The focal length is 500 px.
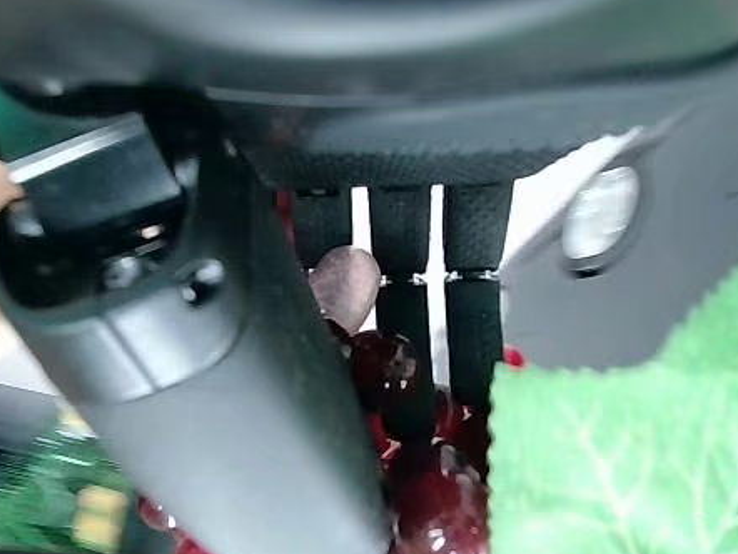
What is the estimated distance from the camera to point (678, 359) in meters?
0.086

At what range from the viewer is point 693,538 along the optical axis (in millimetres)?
75

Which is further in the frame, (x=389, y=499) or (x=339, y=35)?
(x=389, y=499)

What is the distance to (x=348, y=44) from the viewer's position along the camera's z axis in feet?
0.167

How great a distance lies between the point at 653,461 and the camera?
3.12 inches

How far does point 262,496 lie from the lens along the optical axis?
0.222 feet

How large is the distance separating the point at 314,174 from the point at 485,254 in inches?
2.64

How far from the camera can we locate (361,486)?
8.2 cm

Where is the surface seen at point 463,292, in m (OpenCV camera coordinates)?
(0.026, 0.005, 0.141)

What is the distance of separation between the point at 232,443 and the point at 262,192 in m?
0.033

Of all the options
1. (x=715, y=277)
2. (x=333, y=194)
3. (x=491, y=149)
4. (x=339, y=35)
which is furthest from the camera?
(x=715, y=277)

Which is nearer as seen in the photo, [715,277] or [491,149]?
[491,149]

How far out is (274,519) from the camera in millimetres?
71

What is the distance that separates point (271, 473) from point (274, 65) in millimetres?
50

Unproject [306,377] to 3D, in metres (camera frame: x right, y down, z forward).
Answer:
(-0.009, 0.014, 0.067)

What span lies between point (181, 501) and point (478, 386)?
89mm

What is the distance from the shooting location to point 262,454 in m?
0.064

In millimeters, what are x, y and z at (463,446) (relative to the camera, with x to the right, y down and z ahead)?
(23, 41, 118)

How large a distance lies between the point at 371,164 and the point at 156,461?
5.3 centimetres

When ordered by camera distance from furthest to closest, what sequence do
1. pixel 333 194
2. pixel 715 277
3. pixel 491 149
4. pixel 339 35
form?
pixel 715 277 → pixel 333 194 → pixel 491 149 → pixel 339 35

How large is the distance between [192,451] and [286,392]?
0.54 inches

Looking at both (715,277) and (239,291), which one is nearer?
(239,291)

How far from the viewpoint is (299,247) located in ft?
0.440
